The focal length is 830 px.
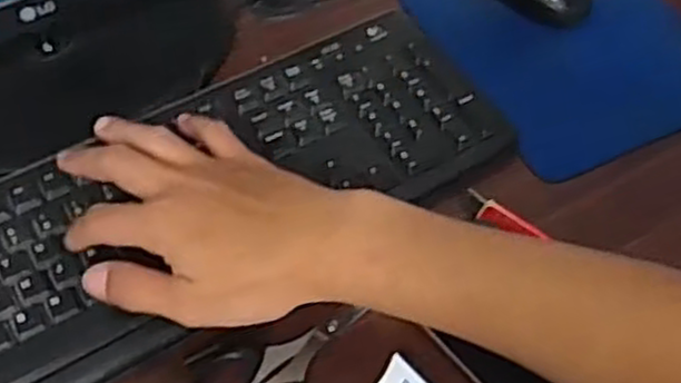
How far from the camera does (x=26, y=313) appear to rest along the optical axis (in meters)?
0.469

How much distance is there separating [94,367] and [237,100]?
193 millimetres

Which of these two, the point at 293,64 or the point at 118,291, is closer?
the point at 118,291

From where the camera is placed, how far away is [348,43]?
0.586m

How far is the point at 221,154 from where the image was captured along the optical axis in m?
0.474

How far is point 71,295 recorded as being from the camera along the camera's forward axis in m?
0.475

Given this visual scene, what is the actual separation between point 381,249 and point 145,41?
30.3 centimetres

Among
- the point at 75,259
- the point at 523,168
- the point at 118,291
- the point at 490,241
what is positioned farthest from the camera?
the point at 523,168

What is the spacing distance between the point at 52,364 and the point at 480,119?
0.957 feet

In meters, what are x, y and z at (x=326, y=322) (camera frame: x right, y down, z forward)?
(-0.008, 0.074, 0.468)

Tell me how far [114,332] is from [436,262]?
0.629 ft

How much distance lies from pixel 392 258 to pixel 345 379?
3.51 inches

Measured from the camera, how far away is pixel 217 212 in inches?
16.15

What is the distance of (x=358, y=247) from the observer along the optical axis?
393 millimetres

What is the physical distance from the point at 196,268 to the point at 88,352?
98mm

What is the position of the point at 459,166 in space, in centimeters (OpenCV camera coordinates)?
(7.4, -1.6, 51.4)

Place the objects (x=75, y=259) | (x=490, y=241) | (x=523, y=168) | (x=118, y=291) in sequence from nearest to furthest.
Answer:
(x=490, y=241), (x=118, y=291), (x=75, y=259), (x=523, y=168)

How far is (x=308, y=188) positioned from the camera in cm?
41.6

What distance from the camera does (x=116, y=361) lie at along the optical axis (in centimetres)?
46.5

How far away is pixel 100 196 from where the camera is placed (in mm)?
515

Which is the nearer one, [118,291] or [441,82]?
[118,291]

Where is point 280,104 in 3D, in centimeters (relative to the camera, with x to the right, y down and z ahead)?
(-3.8, -5.6, 55.1)

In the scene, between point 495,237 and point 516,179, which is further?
point 516,179
